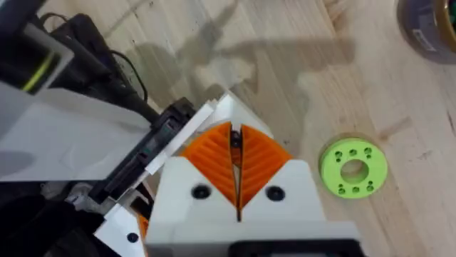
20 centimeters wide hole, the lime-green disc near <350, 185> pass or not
Yes
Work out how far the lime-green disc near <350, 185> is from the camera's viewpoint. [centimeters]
The camera is 36.8 centimeters from the lime-green disc near <350, 185>.
